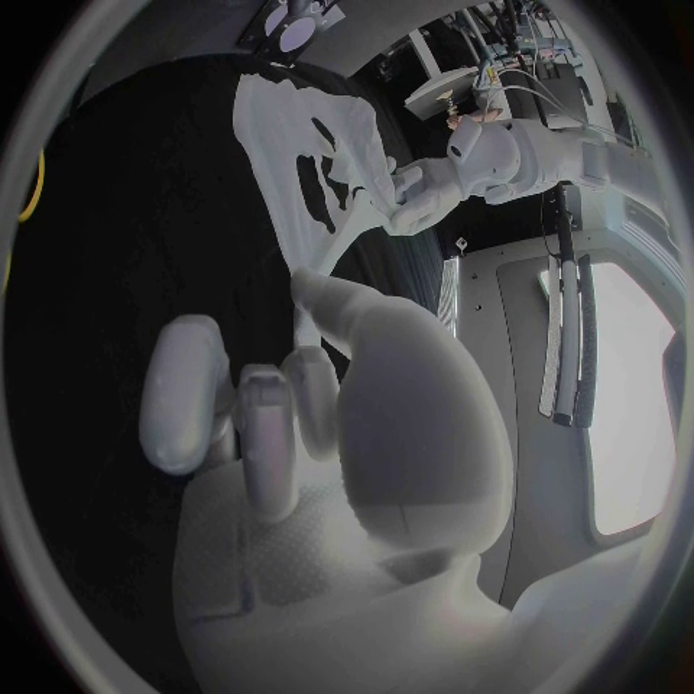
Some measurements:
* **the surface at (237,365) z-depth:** 432 mm
